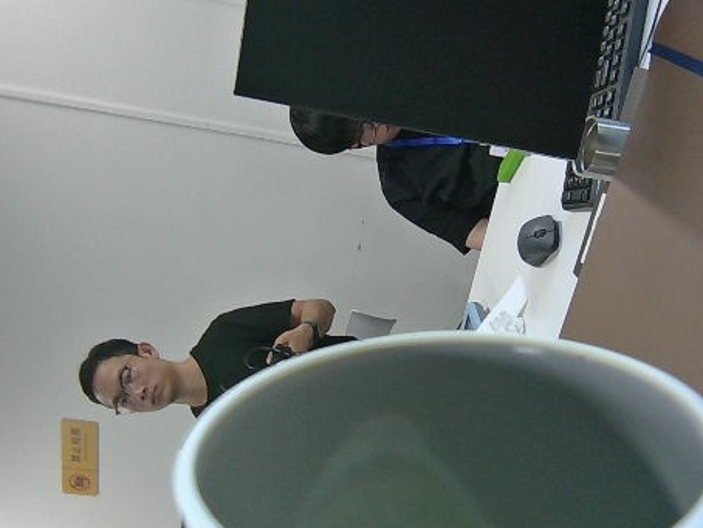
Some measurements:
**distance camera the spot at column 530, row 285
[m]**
1.115 m from the camera.

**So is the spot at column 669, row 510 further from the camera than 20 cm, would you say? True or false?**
false

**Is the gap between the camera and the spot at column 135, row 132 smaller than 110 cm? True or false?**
false

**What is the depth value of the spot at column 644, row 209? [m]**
It's 0.582 m away.

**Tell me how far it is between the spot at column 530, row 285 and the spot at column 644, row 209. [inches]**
Approximately 21.3 in.

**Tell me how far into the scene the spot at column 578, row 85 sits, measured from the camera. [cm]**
Roughly 65.7 cm from the viewpoint.

